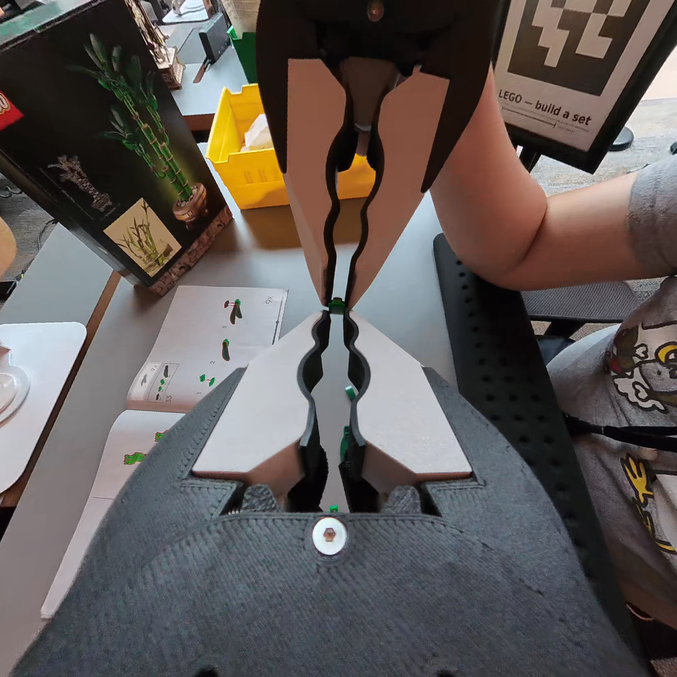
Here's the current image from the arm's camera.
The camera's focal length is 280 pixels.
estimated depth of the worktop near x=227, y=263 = 45.7 cm.
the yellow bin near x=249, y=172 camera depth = 44.4 cm.
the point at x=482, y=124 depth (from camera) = 22.5 cm.
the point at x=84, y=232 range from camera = 32.4 cm.
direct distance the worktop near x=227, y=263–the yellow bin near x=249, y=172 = 14.6 cm.
